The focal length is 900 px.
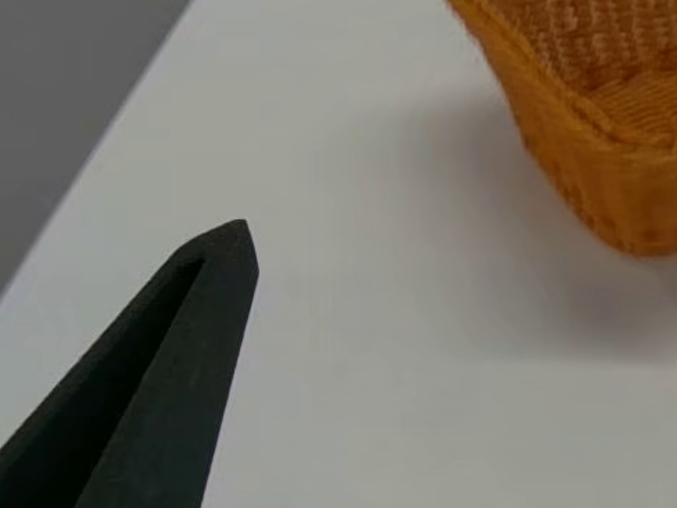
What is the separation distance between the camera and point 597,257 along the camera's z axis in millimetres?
405

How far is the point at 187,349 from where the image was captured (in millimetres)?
101

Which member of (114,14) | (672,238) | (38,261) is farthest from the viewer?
(114,14)

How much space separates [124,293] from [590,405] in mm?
213

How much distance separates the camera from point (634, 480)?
1.038ft

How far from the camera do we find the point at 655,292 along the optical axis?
0.384 metres

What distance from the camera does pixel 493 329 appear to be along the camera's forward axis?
382 millimetres

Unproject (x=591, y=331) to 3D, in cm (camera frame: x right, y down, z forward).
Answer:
(10.9, 3.3, 37.2)

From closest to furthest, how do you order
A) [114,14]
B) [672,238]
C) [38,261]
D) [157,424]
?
[157,424] < [672,238] < [38,261] < [114,14]

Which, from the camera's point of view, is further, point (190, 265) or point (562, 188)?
point (562, 188)

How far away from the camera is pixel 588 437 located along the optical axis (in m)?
0.333

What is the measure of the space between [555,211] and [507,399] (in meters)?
0.119

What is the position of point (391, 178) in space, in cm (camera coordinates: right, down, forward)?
(2.9, -3.9, 46.5)

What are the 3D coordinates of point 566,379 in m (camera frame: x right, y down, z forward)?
(0.093, 0.051, 0.355)

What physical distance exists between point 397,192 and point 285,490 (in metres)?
0.174

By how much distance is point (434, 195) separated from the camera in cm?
45.2

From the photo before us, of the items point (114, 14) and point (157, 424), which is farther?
point (114, 14)

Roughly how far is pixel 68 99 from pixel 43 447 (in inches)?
32.15

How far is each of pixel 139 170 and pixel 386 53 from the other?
0.163m

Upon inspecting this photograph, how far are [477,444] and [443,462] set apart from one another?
1.5 cm

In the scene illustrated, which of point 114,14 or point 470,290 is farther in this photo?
point 114,14

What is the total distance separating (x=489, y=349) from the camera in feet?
1.227

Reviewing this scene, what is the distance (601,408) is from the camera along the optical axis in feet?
1.122
